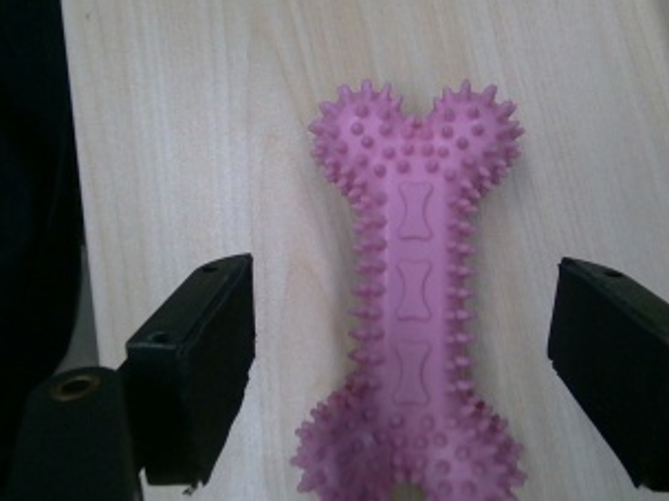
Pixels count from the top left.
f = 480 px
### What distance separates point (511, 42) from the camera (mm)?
156 mm.

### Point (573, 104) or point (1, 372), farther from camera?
I'd go with point (1, 372).

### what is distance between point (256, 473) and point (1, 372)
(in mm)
Approximately 137 mm.

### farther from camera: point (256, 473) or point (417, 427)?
Point (256, 473) is more distant.

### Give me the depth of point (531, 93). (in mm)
Around 153 mm.

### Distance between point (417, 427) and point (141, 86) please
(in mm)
I'd say 143 mm.

